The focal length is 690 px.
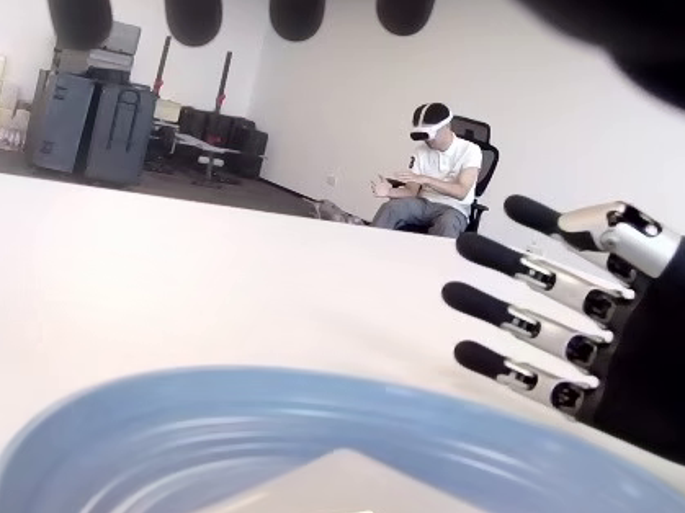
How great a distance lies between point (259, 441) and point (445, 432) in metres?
0.070

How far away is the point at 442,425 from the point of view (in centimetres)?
23.2

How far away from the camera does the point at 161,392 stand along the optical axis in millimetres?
180

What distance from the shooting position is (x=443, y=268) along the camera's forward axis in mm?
660

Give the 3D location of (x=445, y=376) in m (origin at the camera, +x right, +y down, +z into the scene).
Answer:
(0.055, 0.064, 0.356)

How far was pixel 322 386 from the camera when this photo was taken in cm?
22.3

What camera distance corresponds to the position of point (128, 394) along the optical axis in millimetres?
170

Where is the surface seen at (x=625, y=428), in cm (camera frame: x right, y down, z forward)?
(11.4, 6.9, 24.6)

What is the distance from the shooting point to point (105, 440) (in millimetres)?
159

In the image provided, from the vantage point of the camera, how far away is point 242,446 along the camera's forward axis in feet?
0.631

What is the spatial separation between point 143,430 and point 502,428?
0.414 feet

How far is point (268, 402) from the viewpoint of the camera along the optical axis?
0.208 meters

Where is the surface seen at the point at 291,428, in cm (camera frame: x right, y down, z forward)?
(-1.5, 5.4, 20.9)

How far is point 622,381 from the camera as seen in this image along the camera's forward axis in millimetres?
245
